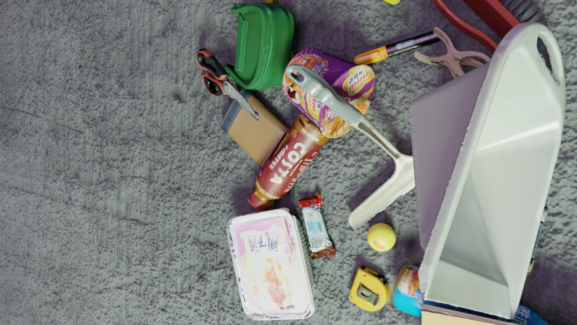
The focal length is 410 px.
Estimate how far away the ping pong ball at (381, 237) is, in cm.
59.3
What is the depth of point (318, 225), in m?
0.642
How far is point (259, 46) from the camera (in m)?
0.622
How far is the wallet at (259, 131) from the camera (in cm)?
70.1
